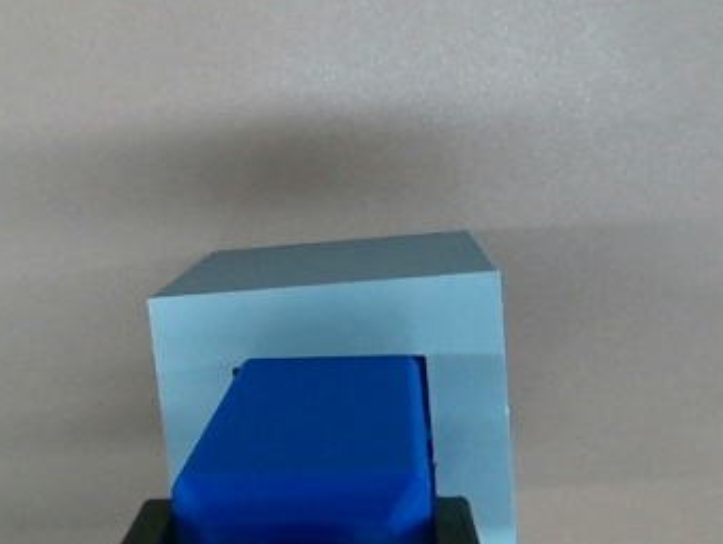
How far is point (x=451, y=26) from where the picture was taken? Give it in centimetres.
27.7 cm or so.
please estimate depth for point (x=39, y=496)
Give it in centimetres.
I'd say 30.9 cm.
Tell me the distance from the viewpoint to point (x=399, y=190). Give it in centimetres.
28.7 cm, roughly.
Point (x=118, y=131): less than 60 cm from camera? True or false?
true
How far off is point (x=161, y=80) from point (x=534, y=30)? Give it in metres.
Looks like 0.129 m.
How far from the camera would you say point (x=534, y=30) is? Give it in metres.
About 0.276 m.
